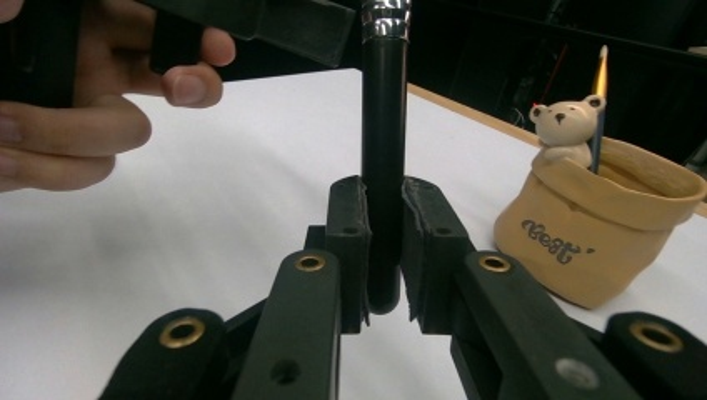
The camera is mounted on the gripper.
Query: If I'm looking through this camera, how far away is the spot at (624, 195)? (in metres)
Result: Roughly 0.168 m.
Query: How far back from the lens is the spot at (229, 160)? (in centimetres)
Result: Approximately 30.3 cm.
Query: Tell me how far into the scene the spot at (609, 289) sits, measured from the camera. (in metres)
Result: Close to 0.193 m.
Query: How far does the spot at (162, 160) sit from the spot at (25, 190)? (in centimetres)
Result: That's roughly 8.6 cm.
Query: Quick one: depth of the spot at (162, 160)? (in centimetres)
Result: 29.0 cm from the camera.
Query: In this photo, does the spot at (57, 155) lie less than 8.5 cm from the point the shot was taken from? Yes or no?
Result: No
